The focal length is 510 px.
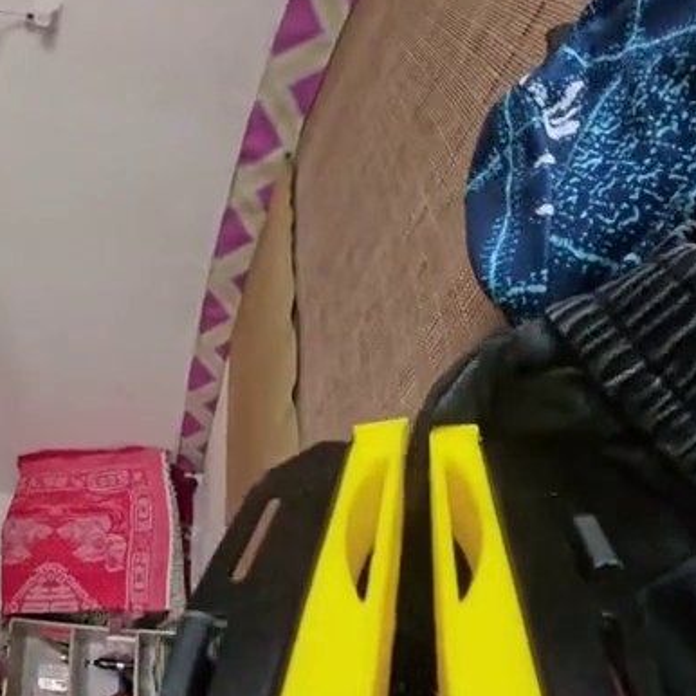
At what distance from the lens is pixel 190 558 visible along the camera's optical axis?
330.3 centimetres

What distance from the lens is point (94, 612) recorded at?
282.2 cm

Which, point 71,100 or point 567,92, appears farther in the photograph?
point 71,100

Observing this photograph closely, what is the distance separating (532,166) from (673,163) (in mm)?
107

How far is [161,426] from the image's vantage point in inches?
130.99

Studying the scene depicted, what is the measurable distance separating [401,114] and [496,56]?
1.018 feet

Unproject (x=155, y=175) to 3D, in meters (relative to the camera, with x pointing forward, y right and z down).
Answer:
(2.156, -0.844, -0.760)

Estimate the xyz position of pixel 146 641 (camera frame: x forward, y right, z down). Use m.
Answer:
(3.155, -1.501, 1.997)

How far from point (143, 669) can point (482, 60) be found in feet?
12.734

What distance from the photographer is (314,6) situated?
1.714 meters

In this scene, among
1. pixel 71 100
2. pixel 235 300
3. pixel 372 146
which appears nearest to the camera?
pixel 372 146

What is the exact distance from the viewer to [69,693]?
2.663 m

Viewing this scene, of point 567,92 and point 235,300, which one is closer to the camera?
point 567,92

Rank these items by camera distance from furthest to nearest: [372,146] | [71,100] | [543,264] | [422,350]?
1. [71,100]
2. [372,146]
3. [422,350]
4. [543,264]

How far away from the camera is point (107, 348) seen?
2796mm

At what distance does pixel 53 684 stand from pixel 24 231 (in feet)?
9.381

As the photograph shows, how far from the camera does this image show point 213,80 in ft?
6.257

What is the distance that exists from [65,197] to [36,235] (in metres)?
0.266

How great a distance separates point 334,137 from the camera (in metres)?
1.373

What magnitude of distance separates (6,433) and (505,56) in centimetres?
373.6

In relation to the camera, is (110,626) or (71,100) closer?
(71,100)

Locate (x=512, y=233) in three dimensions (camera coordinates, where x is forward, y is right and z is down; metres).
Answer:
(0.338, 0.110, -0.081)

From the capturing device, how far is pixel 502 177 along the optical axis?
0.381m
